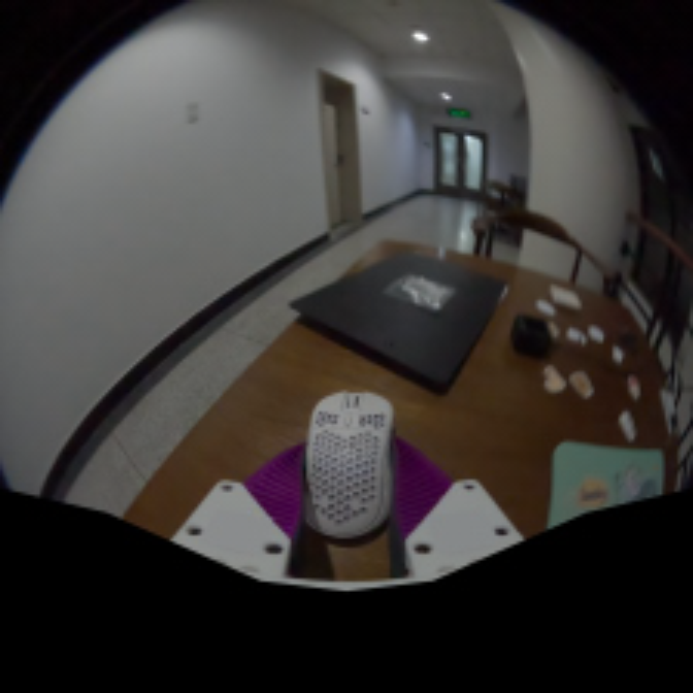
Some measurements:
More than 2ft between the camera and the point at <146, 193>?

Yes

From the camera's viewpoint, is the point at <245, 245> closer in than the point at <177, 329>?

No

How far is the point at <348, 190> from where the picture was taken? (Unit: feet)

12.5ft

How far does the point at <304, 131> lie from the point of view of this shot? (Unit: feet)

7.9ft

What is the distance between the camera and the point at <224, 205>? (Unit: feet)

6.4ft

